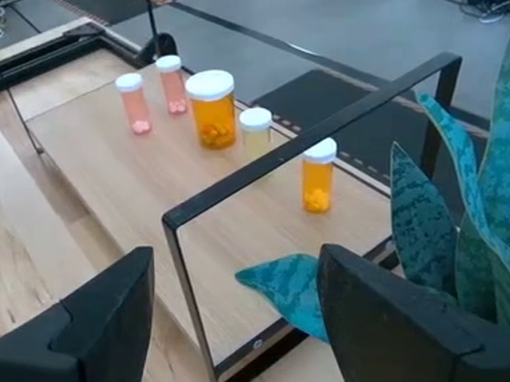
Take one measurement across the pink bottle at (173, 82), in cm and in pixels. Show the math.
Physical size ~ 6.5 cm
Edge pixels: (166, 55), (182, 113)
Apparent size = sqrt((182 - 166)**2 + (113 - 55)**2) = 60 px
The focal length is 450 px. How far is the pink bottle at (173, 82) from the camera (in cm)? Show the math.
Distance = focal length * physical size / apparent size = 450 * 6.5 / 60 = 48.8 cm
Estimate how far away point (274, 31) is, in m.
2.781
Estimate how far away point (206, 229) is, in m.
0.373
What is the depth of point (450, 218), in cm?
19.7
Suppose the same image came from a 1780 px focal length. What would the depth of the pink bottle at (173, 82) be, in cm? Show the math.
Distance = focal length * physical size / apparent size = 1780 * 6.5 / 60 = 192.8 cm
